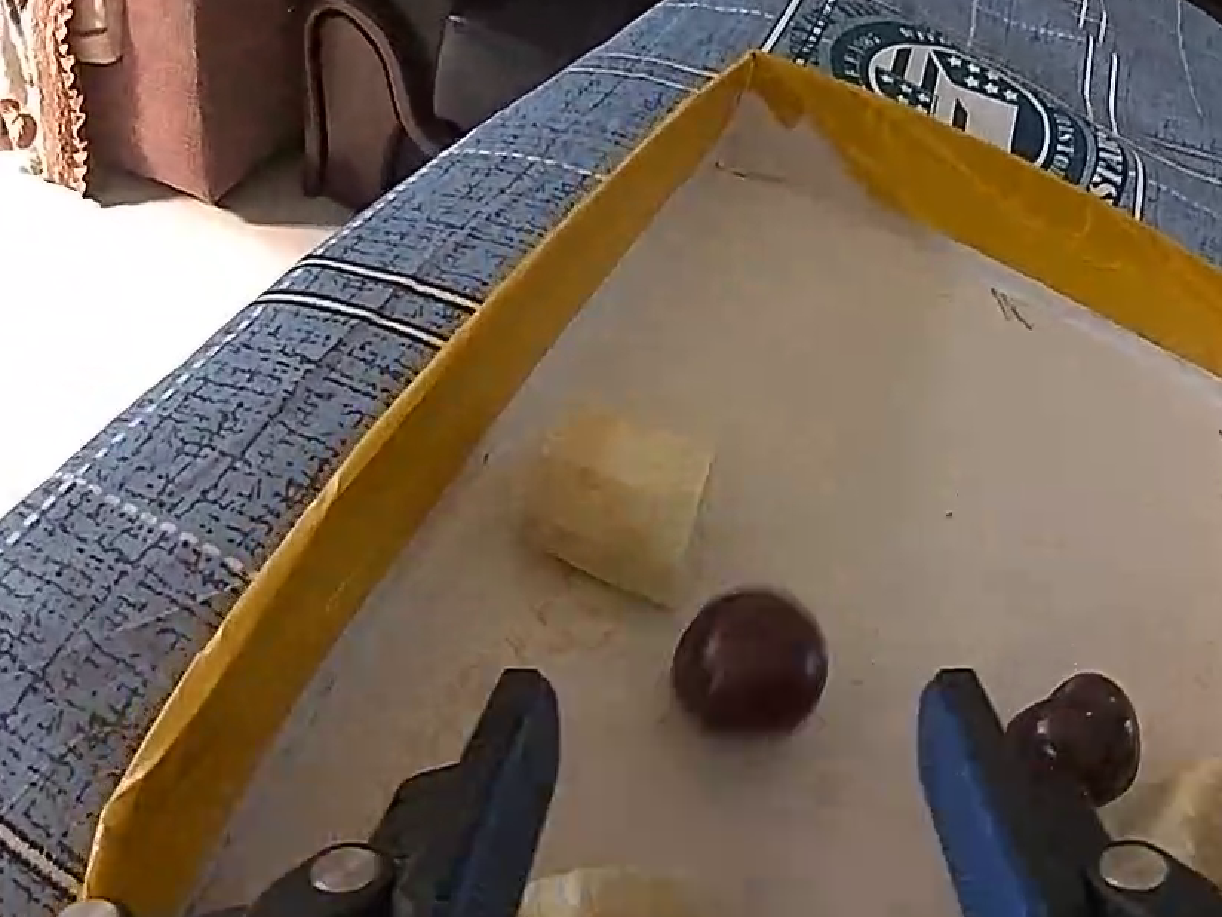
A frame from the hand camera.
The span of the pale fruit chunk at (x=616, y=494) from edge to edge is 3.2 centimeters.
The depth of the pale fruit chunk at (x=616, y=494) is 16.5 centimeters.
